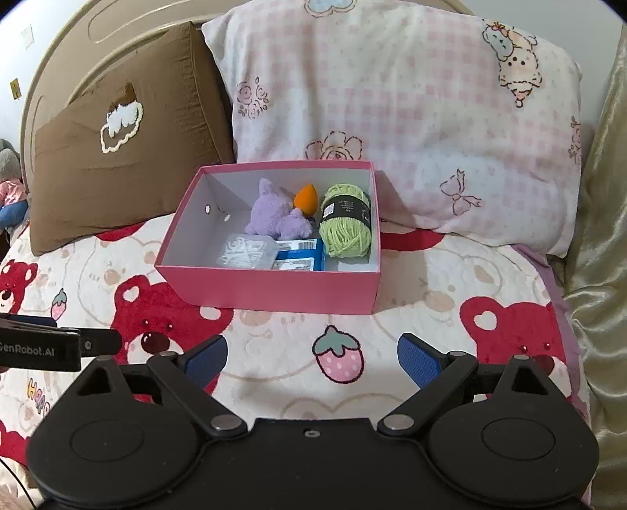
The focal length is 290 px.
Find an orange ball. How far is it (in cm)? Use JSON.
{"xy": [305, 199], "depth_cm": 44.4}
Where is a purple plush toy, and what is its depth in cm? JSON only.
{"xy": [275, 218], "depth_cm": 43.2}
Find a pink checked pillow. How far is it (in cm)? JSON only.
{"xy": [462, 110], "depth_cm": 33.5}
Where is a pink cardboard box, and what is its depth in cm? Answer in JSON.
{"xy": [214, 209], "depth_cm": 50.3}
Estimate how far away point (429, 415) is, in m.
0.058
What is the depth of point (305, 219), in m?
0.439
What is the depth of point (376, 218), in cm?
35.3
